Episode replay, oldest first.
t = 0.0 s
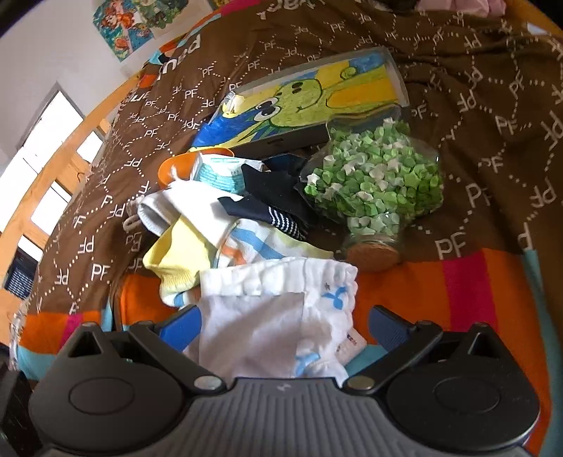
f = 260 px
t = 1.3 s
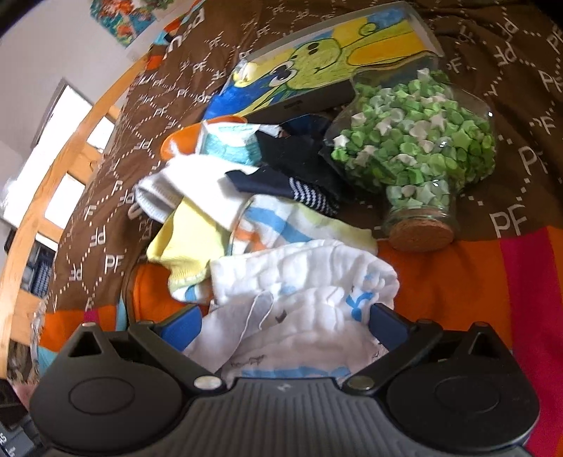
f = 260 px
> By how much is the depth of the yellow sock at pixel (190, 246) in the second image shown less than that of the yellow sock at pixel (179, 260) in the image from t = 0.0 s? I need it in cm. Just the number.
3.0
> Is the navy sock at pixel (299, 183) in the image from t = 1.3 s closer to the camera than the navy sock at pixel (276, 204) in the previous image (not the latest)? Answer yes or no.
yes
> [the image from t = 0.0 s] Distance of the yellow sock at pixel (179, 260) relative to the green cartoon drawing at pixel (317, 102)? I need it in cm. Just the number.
34.5
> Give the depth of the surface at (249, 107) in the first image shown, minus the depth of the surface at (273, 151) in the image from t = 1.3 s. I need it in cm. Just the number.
28.3
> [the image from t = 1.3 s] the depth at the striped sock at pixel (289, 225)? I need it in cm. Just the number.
18.8
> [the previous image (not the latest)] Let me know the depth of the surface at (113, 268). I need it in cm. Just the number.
34.0
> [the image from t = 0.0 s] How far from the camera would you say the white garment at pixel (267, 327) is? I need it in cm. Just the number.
16.9
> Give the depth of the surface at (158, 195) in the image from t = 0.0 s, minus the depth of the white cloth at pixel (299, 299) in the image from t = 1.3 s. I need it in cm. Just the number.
8.4
